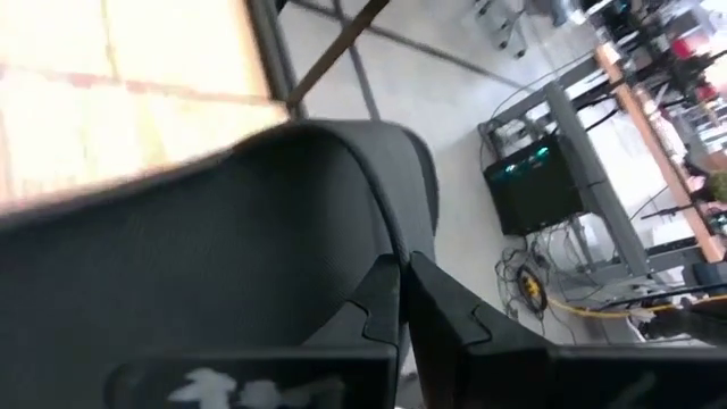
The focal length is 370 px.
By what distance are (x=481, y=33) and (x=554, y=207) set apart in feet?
6.444

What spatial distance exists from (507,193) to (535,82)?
2052 millimetres

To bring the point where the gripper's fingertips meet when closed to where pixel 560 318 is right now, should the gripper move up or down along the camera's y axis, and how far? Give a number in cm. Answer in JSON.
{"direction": "down", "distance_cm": 67.5}

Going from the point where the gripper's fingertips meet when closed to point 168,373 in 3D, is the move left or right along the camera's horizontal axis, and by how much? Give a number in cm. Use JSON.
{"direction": "left", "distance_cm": 3.0}

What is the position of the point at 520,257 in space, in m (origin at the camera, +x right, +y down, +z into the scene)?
(0.947, 0.309, 2.229)

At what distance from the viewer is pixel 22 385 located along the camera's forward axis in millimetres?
145

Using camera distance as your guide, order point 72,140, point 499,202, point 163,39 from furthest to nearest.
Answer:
point 499,202, point 163,39, point 72,140

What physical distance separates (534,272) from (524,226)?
1.054ft

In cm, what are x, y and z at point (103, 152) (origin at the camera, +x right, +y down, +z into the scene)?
(-16.2, -3.3, 22.5)

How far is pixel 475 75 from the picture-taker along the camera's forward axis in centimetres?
282.7

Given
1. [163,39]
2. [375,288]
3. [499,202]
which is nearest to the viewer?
[375,288]

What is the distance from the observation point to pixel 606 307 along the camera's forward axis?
2421 mm

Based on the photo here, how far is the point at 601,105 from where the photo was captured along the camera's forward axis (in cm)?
241.5

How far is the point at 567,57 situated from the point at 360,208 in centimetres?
516.4

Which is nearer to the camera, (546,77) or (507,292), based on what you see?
(507,292)

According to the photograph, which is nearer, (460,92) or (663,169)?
(663,169)

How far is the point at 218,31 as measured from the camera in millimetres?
317

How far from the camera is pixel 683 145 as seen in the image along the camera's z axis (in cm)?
204.1

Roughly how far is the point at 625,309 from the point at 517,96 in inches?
75.12

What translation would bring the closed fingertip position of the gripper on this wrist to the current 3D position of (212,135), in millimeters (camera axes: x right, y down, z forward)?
(-126, -72, 167)

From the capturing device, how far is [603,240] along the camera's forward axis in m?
2.213

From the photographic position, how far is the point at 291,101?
321mm

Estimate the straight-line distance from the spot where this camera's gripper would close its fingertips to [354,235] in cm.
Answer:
2.4

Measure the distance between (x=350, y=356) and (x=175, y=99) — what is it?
0.287 m

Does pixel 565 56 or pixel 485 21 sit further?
pixel 565 56

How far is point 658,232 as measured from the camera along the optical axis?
6.720 ft

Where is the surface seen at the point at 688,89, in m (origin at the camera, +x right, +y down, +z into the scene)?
(1.914, -0.695, 2.144)
